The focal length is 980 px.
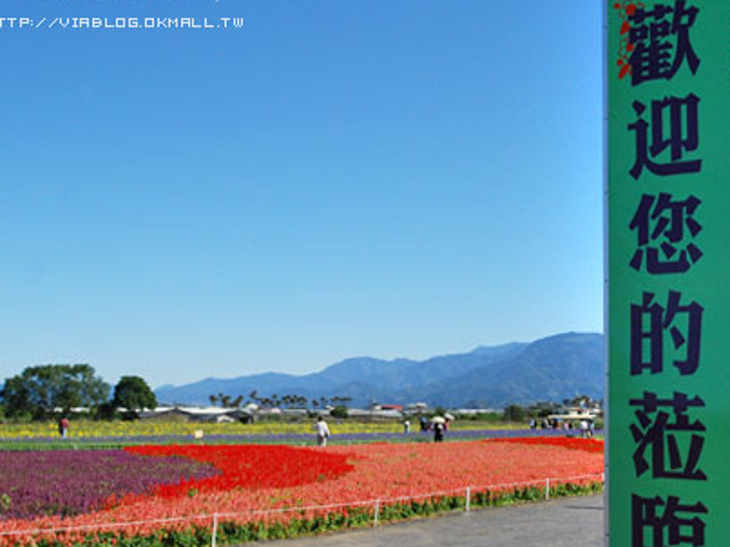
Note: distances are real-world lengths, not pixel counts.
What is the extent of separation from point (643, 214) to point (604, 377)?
117cm

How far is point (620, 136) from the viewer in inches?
280

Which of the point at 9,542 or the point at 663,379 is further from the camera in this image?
the point at 9,542

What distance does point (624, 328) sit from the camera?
6841mm

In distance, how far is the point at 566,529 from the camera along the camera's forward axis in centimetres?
1892

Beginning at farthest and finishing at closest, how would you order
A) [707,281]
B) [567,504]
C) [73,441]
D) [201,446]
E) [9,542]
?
[73,441], [201,446], [567,504], [9,542], [707,281]

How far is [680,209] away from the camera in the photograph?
6796 mm

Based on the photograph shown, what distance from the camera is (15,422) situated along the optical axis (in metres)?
61.8

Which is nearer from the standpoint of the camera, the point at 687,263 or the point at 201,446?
the point at 687,263

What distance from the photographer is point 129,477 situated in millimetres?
21531

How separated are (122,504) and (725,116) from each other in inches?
518

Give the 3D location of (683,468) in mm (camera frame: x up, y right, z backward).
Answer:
(-1293, 2109, -6608)

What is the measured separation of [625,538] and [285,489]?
13.7 metres

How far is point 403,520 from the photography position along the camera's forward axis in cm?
1969

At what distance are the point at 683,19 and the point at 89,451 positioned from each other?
2697 centimetres

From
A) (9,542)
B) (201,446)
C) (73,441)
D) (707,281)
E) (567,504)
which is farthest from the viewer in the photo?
(73,441)

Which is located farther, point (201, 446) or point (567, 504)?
point (201, 446)

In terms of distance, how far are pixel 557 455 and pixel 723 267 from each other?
92.1 ft

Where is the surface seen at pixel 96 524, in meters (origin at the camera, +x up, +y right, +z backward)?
(-3.67, -3.92, -14.06)

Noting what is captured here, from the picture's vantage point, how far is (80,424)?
64191 millimetres

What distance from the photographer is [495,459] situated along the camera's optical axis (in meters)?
30.1

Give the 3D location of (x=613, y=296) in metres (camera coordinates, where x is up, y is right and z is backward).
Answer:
(-0.16, 1.73, -6.94)

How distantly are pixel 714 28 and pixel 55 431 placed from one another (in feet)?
172
